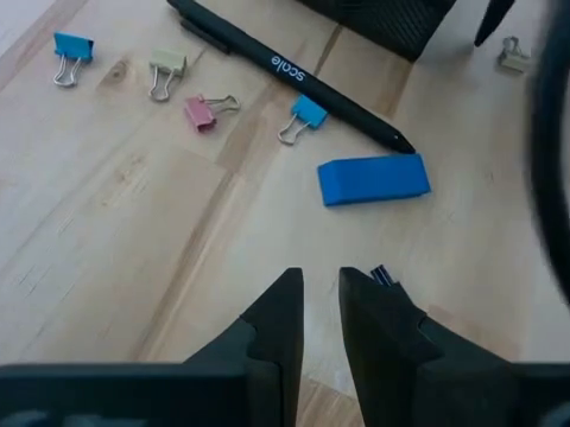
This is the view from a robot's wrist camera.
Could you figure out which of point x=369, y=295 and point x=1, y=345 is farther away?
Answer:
point x=1, y=345
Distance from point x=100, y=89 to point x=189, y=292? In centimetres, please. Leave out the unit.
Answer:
10.3
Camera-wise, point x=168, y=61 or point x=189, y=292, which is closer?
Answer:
point x=189, y=292
